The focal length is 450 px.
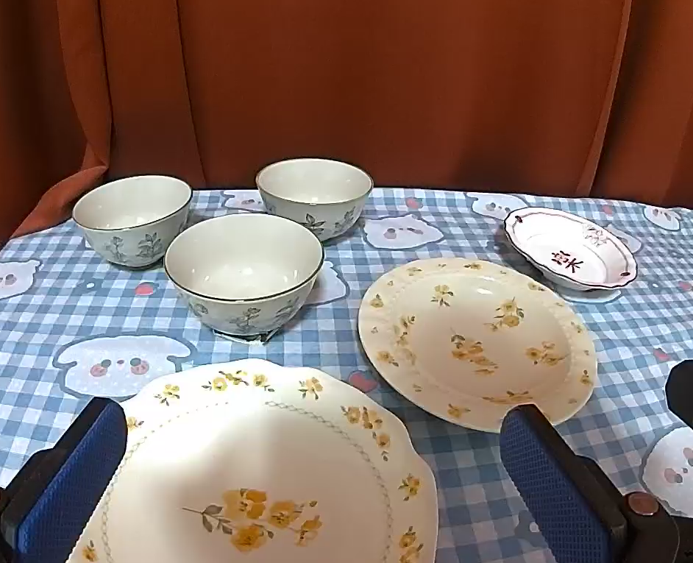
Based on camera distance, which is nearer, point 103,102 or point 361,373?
point 361,373

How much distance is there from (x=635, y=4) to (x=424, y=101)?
393mm

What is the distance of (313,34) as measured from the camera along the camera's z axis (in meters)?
0.485

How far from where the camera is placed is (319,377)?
0.986 feet

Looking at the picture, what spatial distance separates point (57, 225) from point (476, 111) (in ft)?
1.910

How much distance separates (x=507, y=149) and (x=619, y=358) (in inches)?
13.87

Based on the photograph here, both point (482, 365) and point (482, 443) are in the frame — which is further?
point (482, 365)

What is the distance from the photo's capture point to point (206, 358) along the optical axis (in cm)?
35.3

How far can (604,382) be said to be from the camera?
1.185 ft

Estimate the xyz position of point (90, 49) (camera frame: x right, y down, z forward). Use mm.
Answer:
(-291, -270, 413)

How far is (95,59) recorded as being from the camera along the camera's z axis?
42.4 cm

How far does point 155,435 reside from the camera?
0.265 m

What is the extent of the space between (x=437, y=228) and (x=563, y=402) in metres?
0.310

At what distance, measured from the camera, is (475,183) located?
646 millimetres

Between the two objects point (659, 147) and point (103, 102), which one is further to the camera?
point (659, 147)

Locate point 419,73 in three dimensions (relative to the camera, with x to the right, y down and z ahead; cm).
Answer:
(9.7, -26.4, 53.1)

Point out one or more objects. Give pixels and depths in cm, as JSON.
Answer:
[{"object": "scalloped plate", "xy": [255, 524], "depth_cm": 23.6}]

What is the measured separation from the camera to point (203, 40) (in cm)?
46.6
